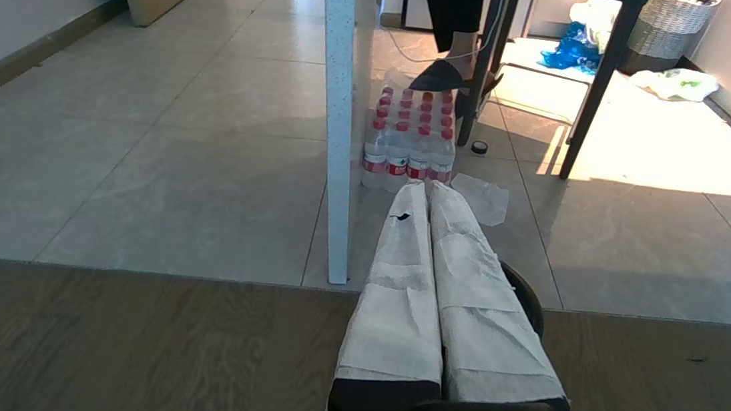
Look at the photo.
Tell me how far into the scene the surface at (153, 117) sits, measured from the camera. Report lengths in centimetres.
about 153.8 cm
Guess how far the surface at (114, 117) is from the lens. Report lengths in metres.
about 1.520 m
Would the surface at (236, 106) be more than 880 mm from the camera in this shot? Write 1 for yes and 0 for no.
1
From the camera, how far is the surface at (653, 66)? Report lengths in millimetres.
about 2004 mm
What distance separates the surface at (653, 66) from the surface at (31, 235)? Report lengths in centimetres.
about 247.2 cm
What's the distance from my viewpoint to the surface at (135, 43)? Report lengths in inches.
about 80.1 in
